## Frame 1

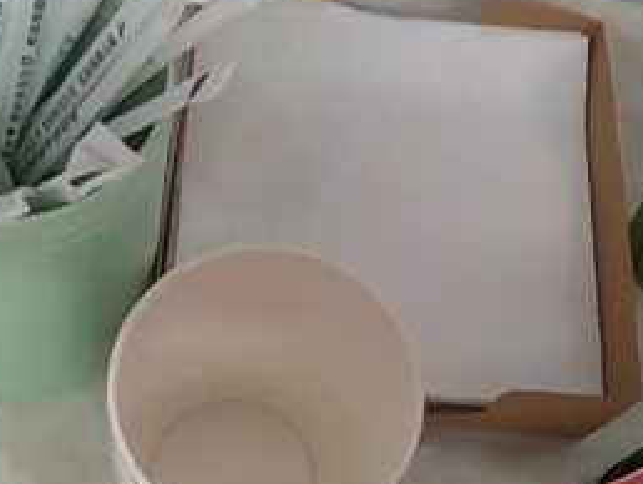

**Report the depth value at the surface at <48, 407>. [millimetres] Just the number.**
417

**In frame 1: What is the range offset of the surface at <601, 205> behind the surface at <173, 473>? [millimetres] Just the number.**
112

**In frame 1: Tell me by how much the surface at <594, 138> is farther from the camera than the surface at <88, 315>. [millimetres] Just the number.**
122

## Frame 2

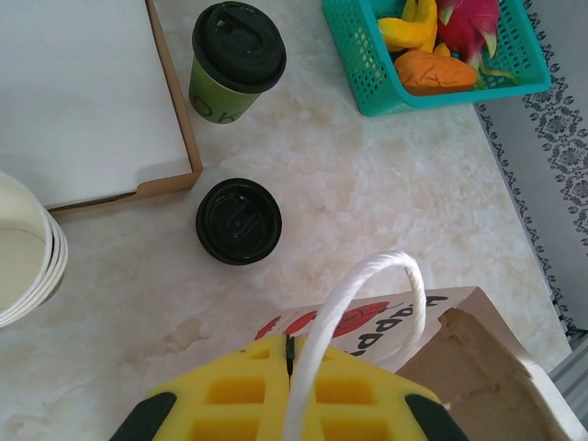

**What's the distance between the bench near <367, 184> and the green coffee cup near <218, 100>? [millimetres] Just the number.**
241

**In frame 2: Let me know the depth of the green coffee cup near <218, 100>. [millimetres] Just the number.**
358

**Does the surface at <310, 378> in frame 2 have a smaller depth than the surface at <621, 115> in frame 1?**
yep

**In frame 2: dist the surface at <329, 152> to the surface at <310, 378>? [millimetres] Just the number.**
440

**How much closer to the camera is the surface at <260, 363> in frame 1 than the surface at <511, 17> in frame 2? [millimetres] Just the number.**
239

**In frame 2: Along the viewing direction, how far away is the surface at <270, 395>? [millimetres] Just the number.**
64

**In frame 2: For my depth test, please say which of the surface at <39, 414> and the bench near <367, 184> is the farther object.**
bench near <367, 184>

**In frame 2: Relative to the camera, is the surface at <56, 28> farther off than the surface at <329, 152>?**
nope

